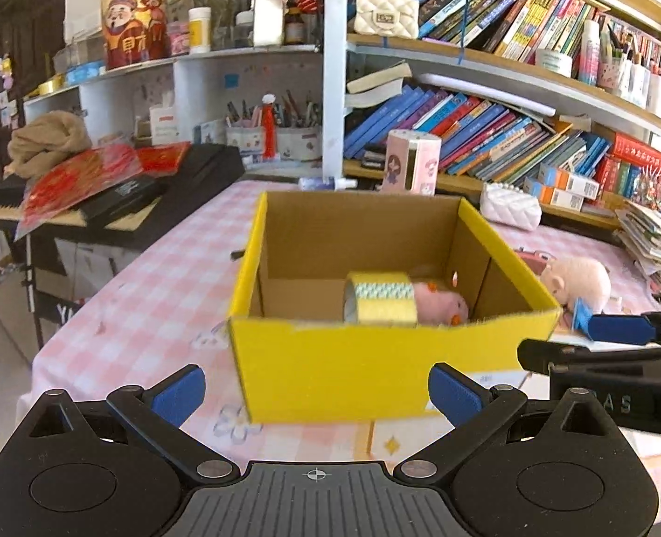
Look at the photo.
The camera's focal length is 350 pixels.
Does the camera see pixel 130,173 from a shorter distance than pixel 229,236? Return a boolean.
False
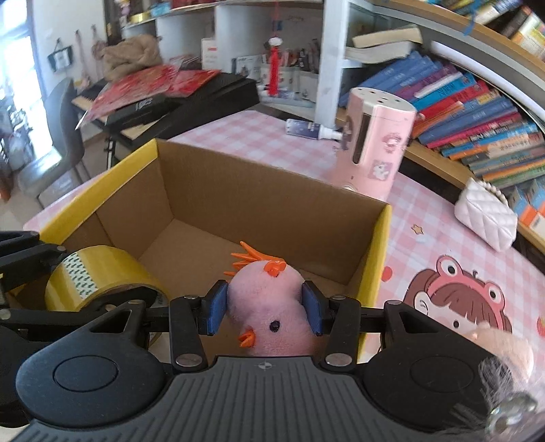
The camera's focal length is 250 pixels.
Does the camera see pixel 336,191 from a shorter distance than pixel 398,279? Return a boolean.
True
